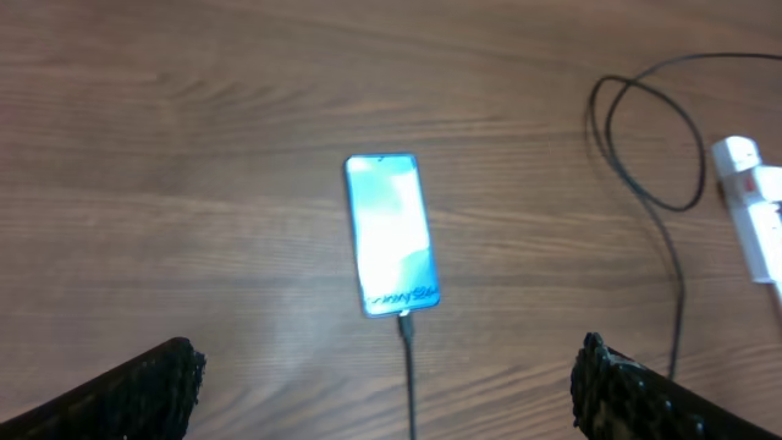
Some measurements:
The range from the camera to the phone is 38.5 cm.
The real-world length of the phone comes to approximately 15.9 cm.
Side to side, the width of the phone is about 7.5 cm.
